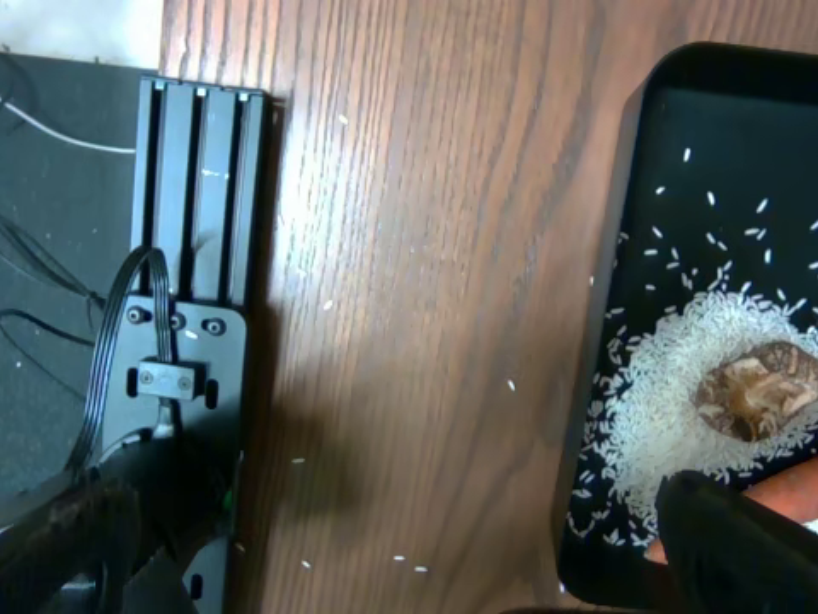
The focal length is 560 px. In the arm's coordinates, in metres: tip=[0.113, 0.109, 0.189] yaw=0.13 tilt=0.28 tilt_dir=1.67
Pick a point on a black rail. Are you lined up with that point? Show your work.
Black rail: pixel (191, 258)
Spot straight below the gripper: (395, 305)
Error right in the picture ≈ -0.098 m
Error up in the picture ≈ 0.026 m
Picture right, in the arm's axes = (cos(yaw), sin(yaw)) = (cos(0.13), sin(0.13)) = (0.992, 0.130)
Picture up, in the arm's axes = (-sin(yaw), cos(yaw)) = (-0.130, 0.992)
Move = error right × picture right + error up × picture up = -0.098 × (0.992, 0.130) + 0.026 × (-0.130, 0.992) = (-0.101, 0.013) m
Goal = tip + move = (0.113, 0.109) + (-0.101, 0.013) = (0.012, 0.122) m
Length of the move = √((-0.101)² + 0.013²) = 0.102 m
Lined up (within 0.02 m)? 0.102 ≥ 0.02, so no
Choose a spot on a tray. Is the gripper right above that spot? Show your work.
Tray: pixel (626, 258)
Spot straight below the gripper: (395, 305)
Error right in the picture ≈ 0.118 m
Error up in the picture ≈ 0.026 m
Picture right, in the arm's axes = (cos(yaw), sin(yaw)) = (cos(0.13), sin(0.13)) = (0.992, 0.130)
Picture up, in the arm's axes = (-sin(yaw), cos(yaw)) = (-0.130, 0.992)
Move = error right × picture right + error up × picture up = 0.118 × (0.992, 0.130) + 0.026 × (-0.130, 0.992) = (0.114, 0.041) m
Goal = tip + move = (0.113, 0.109) + (0.114, 0.041) = (0.227, 0.150) m
Length of the move = √(0.114² + 0.041²) = 0.121 m
Lined up (within 0.02 m)? 0.121 ≥ 0.02, so no
